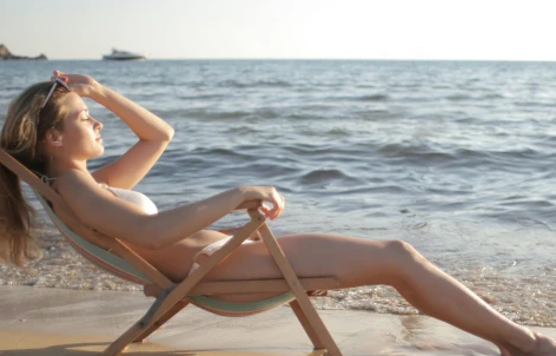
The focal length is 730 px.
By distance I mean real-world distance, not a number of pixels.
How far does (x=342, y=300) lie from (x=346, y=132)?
9191 mm

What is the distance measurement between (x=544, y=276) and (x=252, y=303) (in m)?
2.57

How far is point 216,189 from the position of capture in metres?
8.93

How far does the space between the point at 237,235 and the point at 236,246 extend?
8 cm

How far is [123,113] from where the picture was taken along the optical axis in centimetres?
375

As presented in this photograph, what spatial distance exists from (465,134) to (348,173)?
450cm

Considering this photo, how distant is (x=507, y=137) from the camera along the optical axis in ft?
41.1

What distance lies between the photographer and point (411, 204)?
7.57 m

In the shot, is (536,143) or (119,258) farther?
(536,143)

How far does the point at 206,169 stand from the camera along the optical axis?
10256 mm

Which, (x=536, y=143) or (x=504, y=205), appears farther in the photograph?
(x=536, y=143)

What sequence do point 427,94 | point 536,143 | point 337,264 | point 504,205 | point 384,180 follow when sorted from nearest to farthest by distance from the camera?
point 337,264
point 504,205
point 384,180
point 536,143
point 427,94

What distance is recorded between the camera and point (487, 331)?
3.24 m

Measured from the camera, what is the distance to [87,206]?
318 cm

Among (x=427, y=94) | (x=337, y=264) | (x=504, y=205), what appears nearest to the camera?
(x=337, y=264)

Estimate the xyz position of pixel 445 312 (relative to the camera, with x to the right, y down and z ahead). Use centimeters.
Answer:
(76, 61, 320)

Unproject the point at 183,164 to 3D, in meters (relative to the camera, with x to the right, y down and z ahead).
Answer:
(-1.34, -0.19, 10.56)

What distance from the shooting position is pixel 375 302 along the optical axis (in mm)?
4552

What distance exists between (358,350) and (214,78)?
35760 millimetres

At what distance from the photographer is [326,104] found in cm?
1998

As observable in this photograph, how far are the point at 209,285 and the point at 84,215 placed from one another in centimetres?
61

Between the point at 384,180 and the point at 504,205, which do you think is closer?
the point at 504,205

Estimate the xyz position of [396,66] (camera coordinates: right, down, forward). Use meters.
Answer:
(12.90, -12.13, 78.66)
